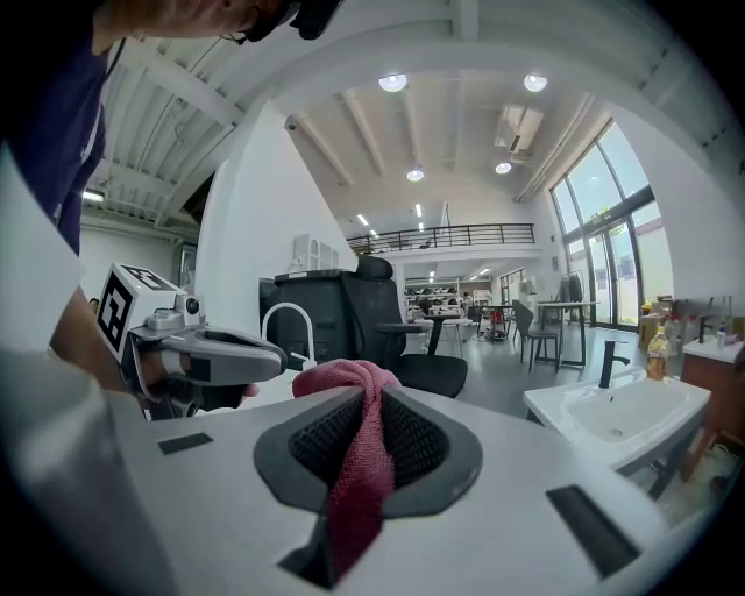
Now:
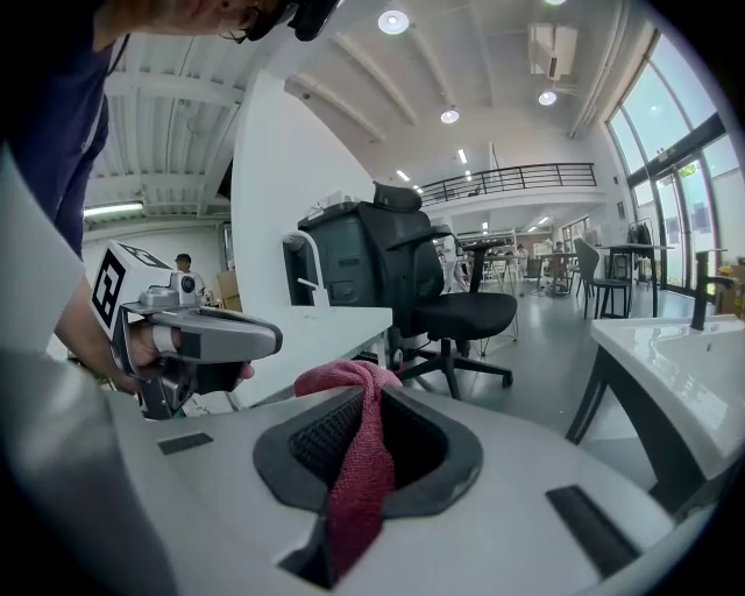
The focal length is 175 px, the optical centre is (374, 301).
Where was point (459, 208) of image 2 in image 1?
[410, 258]
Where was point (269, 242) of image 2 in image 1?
[246, 295]
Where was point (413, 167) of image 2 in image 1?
[374, 214]
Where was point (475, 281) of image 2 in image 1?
[432, 344]
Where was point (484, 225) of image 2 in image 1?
[431, 273]
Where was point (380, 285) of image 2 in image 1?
[353, 350]
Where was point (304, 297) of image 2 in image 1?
hidden
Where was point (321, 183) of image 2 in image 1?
[291, 223]
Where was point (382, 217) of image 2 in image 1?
[360, 286]
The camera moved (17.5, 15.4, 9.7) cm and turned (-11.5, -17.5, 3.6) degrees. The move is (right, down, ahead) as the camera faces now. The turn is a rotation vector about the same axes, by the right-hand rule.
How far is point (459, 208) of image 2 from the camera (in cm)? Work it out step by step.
Match in image 1: (410, 258)
Lens distortion: too large to triangulate
Estimated depth ≈ 489.9 cm
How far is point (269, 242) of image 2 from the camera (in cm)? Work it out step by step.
Match in image 1: (246, 295)
Lens distortion: too large to triangulate
Estimated depth ≈ 88.5 cm
